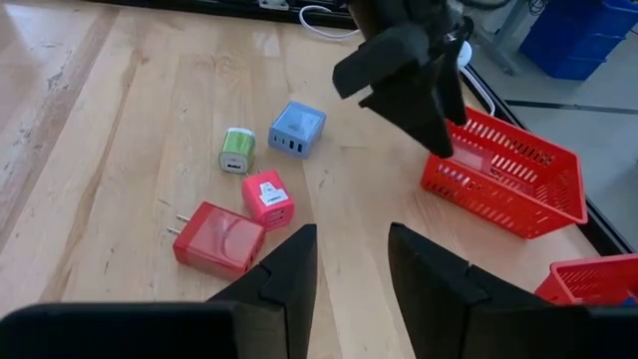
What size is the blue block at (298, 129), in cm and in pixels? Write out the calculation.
Physical size: about 4.7 cm
Opposite edges: (275, 120), (317, 138)
Size in the image = sqrt((317 - 275)^2 + (138 - 120)^2) = 46 px
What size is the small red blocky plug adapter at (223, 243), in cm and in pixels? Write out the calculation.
Physical size: about 5.6 cm
Opposite edges: (184, 228), (255, 256)
Size in the image = sqrt((255 - 184)^2 + (256 - 228)^2) = 76 px
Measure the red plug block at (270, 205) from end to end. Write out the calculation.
Physical size: about 4.8 cm
Opposite edges: (255, 174), (280, 225)
Size in the image = sqrt((280 - 255)^2 + (225 - 174)^2) = 57 px
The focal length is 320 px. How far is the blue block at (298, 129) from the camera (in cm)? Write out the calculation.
Distance = focal length * physical size / size in the image = 320 * 4.7 / 46 = 32.7 cm
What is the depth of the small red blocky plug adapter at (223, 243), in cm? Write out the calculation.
Distance = focal length * physical size / size in the image = 320 * 5.6 / 76 = 23.6 cm
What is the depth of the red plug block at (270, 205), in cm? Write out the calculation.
Distance = focal length * physical size / size in the image = 320 * 4.8 / 57 = 26.9 cm
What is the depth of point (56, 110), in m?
0.318
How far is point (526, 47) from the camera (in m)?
2.726
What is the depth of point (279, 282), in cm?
6.5
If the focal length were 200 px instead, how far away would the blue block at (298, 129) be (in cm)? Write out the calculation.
Distance = focal length * physical size / size in the image = 200 * 4.7 / 46 = 20.4 cm
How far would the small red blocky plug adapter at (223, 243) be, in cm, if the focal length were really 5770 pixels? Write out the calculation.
Distance = focal length * physical size / size in the image = 5770 * 5.6 / 76 = 425.2 cm
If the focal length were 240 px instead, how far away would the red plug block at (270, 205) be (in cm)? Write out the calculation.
Distance = focal length * physical size / size in the image = 240 * 4.8 / 57 = 20.2 cm
